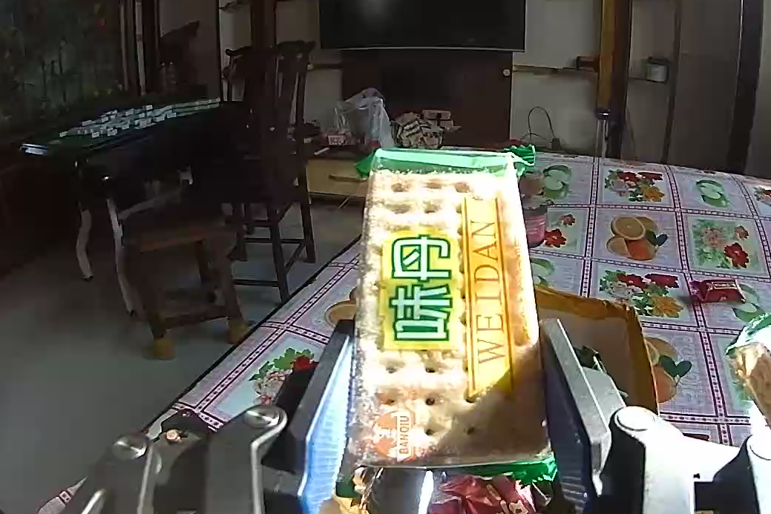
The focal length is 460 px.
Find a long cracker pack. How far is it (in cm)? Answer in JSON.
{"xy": [448, 359], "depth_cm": 10.4}
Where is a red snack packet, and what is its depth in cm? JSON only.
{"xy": [716, 289], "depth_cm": 43.2}
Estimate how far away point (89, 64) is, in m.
2.18
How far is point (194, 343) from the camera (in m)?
1.40
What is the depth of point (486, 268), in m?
0.12
